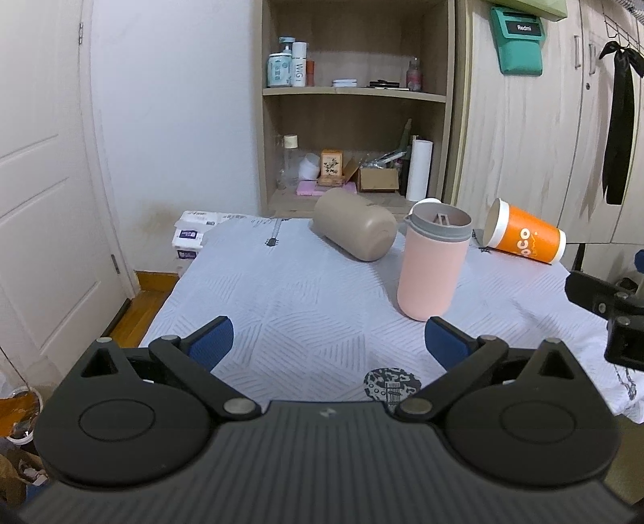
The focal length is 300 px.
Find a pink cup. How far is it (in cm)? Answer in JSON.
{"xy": [431, 268], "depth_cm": 26.5}
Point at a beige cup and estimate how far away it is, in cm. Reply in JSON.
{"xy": [354, 229], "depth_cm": 37.4}
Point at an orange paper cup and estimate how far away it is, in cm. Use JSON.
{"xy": [523, 238], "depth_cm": 38.7}
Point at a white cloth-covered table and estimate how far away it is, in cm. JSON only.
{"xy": [282, 306], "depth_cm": 31.8}
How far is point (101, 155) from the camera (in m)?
1.03
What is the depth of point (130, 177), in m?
1.12
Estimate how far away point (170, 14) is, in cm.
78.6
